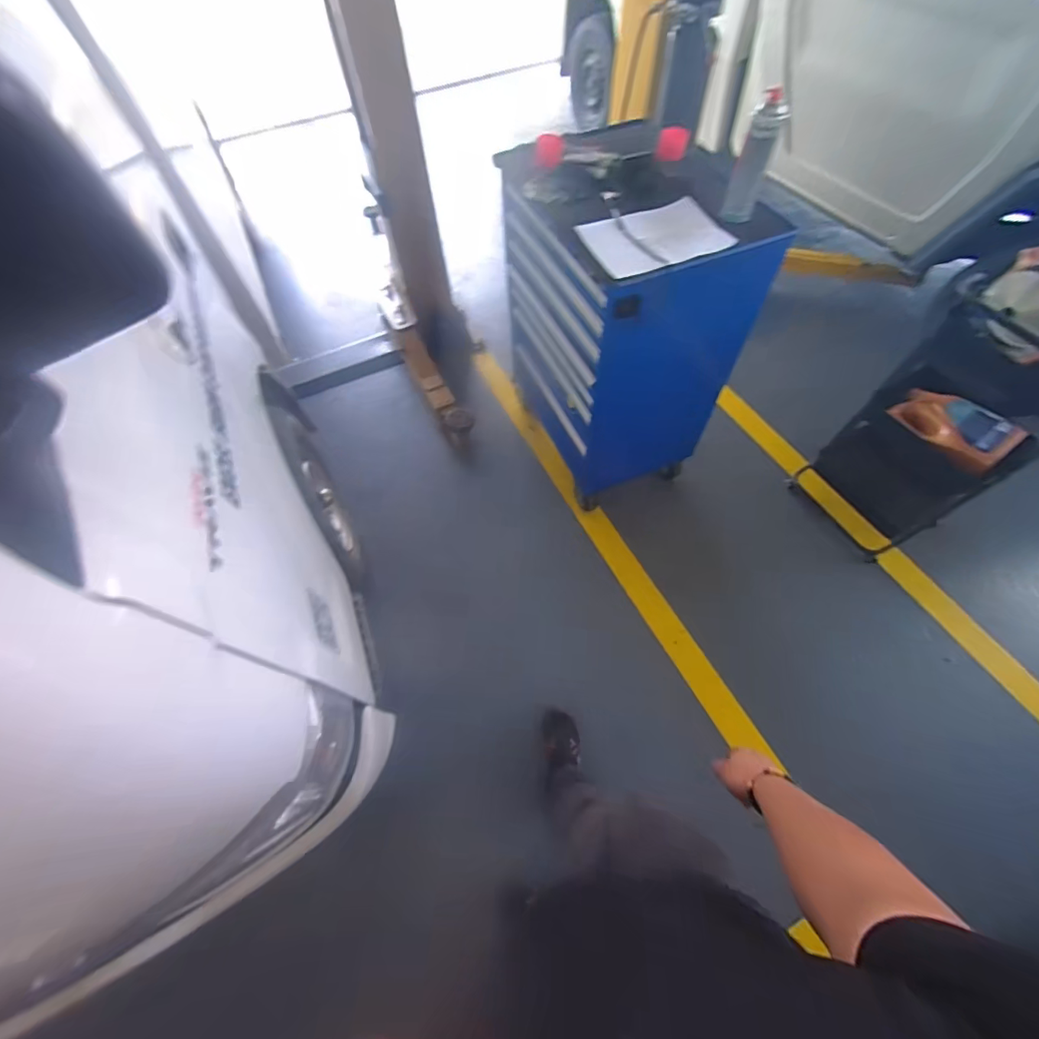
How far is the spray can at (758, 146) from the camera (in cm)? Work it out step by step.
Opposite edges: (780, 88), (730, 223)
True span ≈ 30.8 cm
Span in pixels = sqrt((780 - 730)^2 + (223 - 88)^2) = 144 px
Focal length ≈ 450 px
Distance = focal length * true span / span in pixels = 450 * 30.8 / 144 = 96.2 cm
